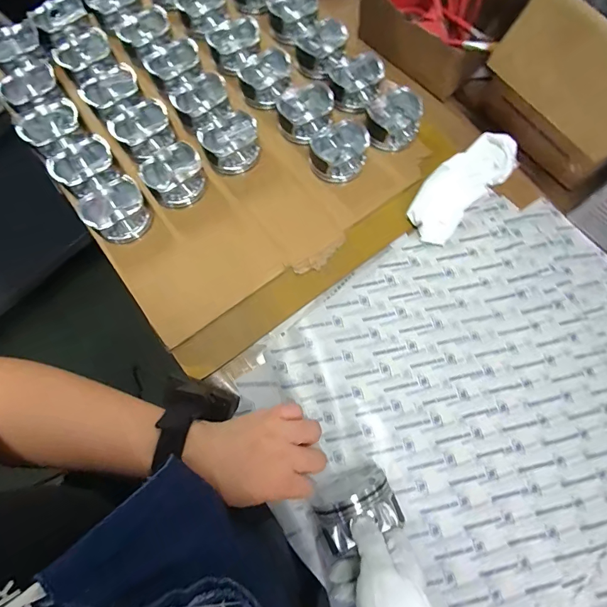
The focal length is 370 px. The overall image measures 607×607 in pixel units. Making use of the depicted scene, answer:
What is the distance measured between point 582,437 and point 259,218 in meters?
0.494

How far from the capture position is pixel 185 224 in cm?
53.1

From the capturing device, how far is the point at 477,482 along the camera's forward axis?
43.2 centimetres

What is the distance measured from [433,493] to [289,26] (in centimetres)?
71.1

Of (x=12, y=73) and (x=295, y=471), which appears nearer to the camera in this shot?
(x=295, y=471)

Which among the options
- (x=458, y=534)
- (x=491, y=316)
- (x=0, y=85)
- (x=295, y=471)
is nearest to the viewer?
(x=295, y=471)

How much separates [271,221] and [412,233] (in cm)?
20.0

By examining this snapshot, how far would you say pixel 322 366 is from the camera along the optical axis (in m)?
0.463

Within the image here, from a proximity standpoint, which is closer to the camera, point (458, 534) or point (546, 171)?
point (458, 534)

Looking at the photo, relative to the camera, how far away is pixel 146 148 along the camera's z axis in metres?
0.541

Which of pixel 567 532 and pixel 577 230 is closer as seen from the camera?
pixel 567 532

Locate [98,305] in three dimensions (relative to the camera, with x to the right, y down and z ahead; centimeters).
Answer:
(-65.6, 0.5, 120.2)

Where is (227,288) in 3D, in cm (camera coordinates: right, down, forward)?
(-10.2, -2.0, 50.6)

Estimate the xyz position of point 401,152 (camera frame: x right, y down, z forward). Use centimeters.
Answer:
(14.8, -22.7, 56.4)

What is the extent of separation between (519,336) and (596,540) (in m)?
0.236

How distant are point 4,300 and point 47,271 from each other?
0.130 metres

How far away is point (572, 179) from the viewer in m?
0.545

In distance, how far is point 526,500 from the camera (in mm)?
426

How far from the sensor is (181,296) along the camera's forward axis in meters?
0.505

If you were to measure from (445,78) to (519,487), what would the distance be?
57.5 centimetres

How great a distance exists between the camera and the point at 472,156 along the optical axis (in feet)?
1.740

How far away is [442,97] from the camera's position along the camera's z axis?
0.601m

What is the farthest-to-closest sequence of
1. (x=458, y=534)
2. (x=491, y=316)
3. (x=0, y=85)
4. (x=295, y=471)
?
(x=0, y=85) → (x=491, y=316) → (x=458, y=534) → (x=295, y=471)
